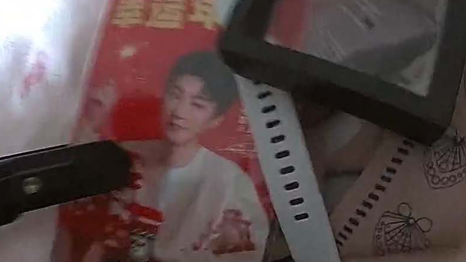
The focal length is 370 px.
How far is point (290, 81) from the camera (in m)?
0.106
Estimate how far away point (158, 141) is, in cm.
13.4
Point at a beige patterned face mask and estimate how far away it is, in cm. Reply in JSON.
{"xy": [386, 209], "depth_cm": 9.8}
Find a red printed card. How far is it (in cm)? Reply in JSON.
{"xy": [188, 230], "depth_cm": 12.3}
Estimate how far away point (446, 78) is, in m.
0.083
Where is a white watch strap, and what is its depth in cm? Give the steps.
Pixel: (300, 214)
Edge pixels: (268, 189), (314, 175)
Apparent size = √((314 - 268)² + (189 - 175)²) = 48 px
Actual size ≈ 1.5 cm
Distance from the camera = focal length × actual size / apparent size = 370 × 1.5 / 48 = 11.6 cm
